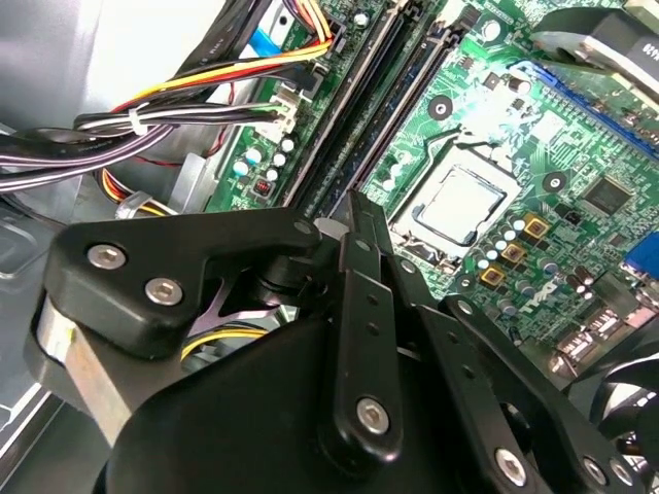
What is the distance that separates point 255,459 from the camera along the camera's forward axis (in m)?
0.057

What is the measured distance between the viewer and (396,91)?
18.5 cm

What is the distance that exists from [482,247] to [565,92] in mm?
89

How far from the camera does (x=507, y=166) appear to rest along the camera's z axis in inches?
8.22

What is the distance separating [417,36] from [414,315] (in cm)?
13.4

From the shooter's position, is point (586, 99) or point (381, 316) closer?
point (381, 316)

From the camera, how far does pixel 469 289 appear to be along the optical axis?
25.0cm

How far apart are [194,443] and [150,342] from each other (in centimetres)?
2.2

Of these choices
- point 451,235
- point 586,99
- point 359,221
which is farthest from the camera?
point 451,235

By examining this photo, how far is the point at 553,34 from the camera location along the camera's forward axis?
0.142m

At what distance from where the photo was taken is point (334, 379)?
0.069 m

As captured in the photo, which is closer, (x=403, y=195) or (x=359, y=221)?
(x=359, y=221)

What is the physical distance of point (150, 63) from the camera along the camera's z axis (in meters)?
0.210

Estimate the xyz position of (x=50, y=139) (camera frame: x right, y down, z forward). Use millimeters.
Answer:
(-101, -38, 147)

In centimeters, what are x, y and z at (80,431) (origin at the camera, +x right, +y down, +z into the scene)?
(-13.3, 10.1, 21.6)

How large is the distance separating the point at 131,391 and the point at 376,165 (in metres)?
0.170

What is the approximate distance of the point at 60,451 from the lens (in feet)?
0.667

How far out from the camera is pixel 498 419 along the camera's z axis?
7.6 centimetres

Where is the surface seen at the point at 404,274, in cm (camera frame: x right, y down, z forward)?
(2.3, 0.9, 12.6)

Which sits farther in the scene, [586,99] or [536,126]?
[536,126]

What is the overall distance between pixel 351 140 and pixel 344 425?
16.3cm

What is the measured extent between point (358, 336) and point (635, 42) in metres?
0.124

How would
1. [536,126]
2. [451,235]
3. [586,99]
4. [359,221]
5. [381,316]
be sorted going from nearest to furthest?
1. [381,316]
2. [359,221]
3. [586,99]
4. [536,126]
5. [451,235]
